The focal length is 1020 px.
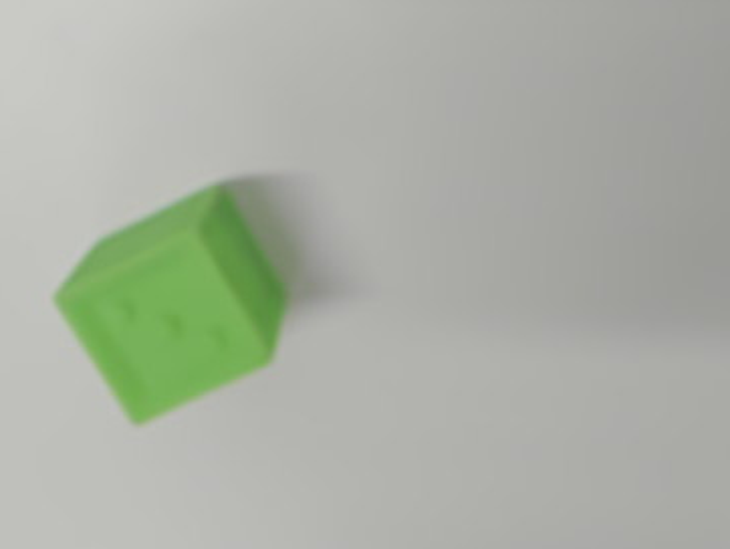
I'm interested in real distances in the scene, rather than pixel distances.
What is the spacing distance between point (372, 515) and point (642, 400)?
118 millimetres

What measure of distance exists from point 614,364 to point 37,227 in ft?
0.73

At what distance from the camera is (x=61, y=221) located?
14.91 inches

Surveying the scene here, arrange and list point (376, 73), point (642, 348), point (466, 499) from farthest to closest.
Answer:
point (466, 499)
point (642, 348)
point (376, 73)

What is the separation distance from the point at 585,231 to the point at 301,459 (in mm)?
144

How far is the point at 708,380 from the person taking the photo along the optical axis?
1.303 feet

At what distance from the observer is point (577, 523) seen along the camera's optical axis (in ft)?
1.38

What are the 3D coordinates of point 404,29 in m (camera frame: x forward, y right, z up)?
(0.351, 0.014, 0.085)

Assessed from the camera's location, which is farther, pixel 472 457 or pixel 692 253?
pixel 472 457

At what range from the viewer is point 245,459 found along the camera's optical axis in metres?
0.41

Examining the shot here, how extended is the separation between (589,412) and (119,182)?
200 mm

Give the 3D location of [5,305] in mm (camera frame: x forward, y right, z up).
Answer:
(391, -137, -12)

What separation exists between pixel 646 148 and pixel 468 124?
0.06 meters

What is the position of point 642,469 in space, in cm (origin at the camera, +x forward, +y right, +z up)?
(41.2, 11.0, -7.7)

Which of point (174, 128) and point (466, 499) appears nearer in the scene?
point (174, 128)

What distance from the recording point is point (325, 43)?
0.35 metres

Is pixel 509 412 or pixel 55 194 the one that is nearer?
pixel 55 194

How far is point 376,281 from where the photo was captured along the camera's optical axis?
38.5 cm

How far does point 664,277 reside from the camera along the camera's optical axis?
1.253 ft

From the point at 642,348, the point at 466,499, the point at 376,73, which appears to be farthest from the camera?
the point at 466,499

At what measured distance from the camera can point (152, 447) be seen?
1.353ft

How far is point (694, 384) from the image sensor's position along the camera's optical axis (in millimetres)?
398

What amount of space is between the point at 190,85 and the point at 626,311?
18.2 cm
